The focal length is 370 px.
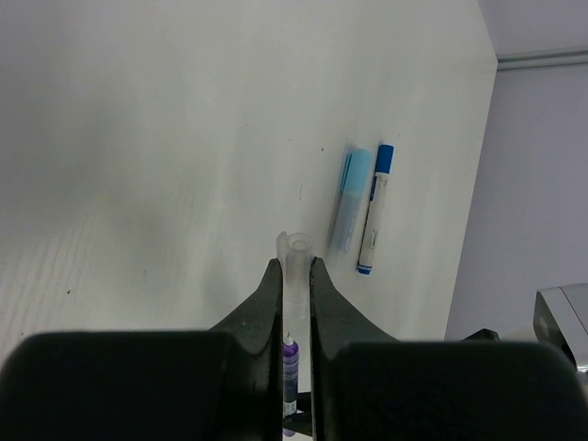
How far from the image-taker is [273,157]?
0.909 feet

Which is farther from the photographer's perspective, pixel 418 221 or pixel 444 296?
pixel 444 296

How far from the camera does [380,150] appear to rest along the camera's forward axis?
15.74 inches

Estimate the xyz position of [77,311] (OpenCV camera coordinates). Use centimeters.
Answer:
(-10.8, 4.6, 18.5)

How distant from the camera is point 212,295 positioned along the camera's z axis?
251 mm

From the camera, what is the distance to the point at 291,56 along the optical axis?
27.5 cm

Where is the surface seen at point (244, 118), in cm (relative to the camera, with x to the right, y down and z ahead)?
(-3.3, -6.8, 24.9)

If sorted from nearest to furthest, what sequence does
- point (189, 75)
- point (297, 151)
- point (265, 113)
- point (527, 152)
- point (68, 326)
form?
point (68, 326) → point (189, 75) → point (265, 113) → point (297, 151) → point (527, 152)

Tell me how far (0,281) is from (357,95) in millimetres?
308

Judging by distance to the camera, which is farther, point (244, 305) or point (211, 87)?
point (211, 87)

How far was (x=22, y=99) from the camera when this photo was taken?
0.504 feet

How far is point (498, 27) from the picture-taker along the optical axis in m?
0.698

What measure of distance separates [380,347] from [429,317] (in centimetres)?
68.5

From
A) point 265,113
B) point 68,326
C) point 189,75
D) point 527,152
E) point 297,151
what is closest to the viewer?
point 68,326

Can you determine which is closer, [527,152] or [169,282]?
[169,282]

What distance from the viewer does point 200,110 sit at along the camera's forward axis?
0.222 meters

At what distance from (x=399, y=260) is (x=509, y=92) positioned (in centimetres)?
56.4

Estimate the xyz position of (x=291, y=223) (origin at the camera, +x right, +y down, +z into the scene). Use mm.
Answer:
(-2, 2, 306)

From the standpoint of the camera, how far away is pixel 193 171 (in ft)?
0.735

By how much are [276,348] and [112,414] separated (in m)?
0.070

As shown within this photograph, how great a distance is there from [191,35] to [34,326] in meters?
0.171

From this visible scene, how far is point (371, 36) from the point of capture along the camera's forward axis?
14.10 inches

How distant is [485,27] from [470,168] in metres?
0.258
